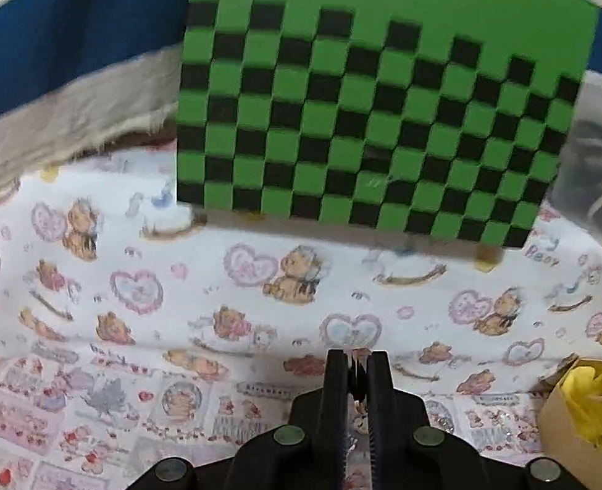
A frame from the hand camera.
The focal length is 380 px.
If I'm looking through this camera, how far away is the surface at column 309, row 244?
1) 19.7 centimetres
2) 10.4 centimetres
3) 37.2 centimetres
1) 19.7 centimetres
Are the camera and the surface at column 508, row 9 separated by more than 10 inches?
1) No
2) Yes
1) No
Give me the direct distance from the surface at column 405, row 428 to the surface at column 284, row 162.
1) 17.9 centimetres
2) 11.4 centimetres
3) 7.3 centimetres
2) 11.4 centimetres
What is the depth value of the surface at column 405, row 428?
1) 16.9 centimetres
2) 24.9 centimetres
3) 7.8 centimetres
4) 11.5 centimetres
3) 7.8 centimetres
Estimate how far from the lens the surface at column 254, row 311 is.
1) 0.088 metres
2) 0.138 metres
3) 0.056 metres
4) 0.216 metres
4) 0.216 metres
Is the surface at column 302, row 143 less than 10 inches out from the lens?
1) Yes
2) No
1) Yes
